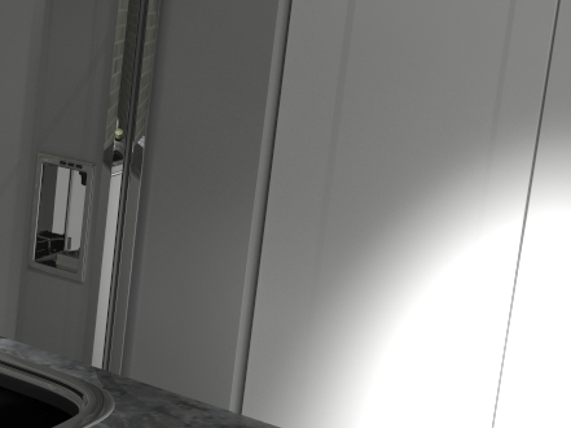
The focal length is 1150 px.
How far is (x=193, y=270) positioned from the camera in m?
2.97

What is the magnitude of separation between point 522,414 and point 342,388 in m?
0.46

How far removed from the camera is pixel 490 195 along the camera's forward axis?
2574 millimetres

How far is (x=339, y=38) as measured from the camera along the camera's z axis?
2.74 metres

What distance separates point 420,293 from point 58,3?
1.28 meters

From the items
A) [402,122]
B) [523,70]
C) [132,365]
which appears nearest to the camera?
[523,70]

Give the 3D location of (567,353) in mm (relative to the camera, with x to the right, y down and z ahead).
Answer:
(622, 307, 2510)

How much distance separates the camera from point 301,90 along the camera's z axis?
2807mm

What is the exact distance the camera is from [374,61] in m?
2.70

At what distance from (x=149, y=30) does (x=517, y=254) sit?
43.6 inches

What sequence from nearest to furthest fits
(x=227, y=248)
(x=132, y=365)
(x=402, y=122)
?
(x=402, y=122)
(x=227, y=248)
(x=132, y=365)

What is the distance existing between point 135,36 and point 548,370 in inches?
52.9

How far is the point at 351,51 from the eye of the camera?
2726mm

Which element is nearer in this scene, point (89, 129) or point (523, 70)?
point (523, 70)

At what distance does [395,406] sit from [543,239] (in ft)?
1.82

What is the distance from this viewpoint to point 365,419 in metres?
2.79

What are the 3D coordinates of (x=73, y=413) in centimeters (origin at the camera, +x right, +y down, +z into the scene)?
(-32, 30, 176)

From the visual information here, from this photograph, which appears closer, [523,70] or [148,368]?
[523,70]

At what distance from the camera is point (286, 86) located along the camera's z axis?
283 centimetres

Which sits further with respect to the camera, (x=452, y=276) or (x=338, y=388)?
(x=338, y=388)

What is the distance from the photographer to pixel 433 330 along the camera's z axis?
268 cm

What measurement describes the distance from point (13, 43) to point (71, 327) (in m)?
0.82

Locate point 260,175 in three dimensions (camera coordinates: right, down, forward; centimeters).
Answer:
(-6, -10, 286)
